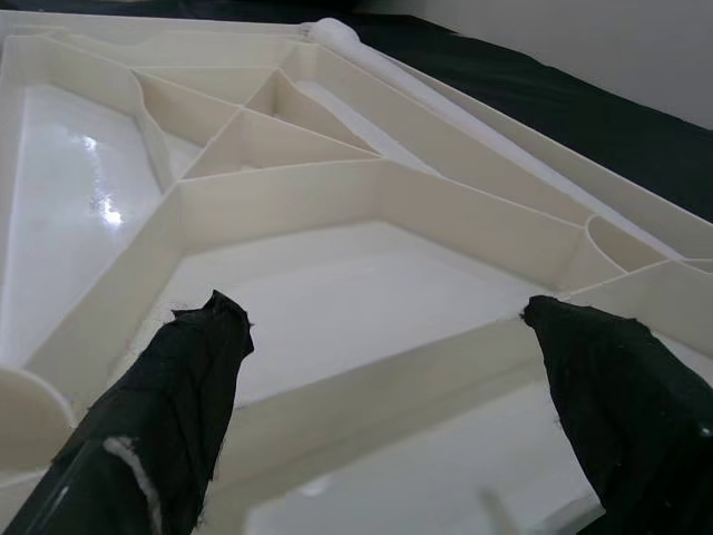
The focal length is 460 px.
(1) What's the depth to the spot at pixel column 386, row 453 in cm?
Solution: 13.2
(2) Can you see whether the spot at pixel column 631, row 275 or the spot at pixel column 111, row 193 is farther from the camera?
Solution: spot at pixel column 111, row 193
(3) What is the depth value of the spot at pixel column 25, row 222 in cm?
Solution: 19.2
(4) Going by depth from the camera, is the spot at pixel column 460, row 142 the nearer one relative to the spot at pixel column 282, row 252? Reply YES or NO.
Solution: NO
